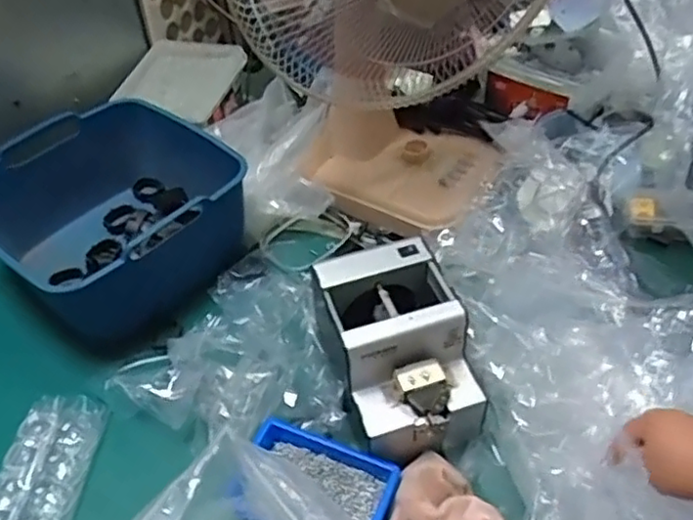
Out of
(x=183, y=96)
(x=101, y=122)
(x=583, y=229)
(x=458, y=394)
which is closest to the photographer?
(x=458, y=394)

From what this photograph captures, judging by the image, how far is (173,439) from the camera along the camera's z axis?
0.712m

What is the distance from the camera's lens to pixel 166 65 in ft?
3.597

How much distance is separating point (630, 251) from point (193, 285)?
561 millimetres

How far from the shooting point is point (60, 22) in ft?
3.180

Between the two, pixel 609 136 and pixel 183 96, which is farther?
pixel 183 96

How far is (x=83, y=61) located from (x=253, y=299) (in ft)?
1.645

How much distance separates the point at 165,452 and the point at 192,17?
0.836 m

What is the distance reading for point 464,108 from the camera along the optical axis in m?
0.954

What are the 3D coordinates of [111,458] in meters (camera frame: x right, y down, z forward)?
(-0.249, 0.211, 0.695)

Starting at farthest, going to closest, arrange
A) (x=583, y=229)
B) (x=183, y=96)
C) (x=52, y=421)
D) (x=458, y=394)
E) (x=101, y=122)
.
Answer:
1. (x=183, y=96)
2. (x=101, y=122)
3. (x=583, y=229)
4. (x=52, y=421)
5. (x=458, y=394)

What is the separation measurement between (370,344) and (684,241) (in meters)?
0.499

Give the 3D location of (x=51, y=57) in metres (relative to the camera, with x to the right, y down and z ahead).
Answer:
(-0.438, -0.301, 0.972)

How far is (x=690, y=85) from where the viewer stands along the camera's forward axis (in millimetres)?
809

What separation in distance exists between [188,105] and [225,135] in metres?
0.082

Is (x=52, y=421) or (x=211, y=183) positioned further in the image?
(x=211, y=183)

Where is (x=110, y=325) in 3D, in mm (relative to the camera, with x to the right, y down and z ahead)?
(-301, 84, 839)

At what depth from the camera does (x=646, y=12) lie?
1.011 m

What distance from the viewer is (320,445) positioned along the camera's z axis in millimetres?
660

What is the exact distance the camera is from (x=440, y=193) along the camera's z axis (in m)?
0.886

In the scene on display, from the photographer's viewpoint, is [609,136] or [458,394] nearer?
[458,394]

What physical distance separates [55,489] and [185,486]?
41.8 cm

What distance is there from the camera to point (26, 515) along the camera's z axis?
2.108ft
